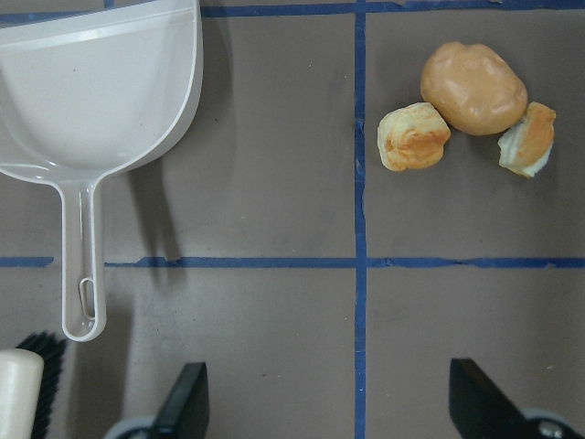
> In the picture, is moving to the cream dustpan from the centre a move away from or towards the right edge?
away from
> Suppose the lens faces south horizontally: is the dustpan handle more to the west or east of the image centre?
east
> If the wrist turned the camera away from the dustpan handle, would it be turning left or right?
right
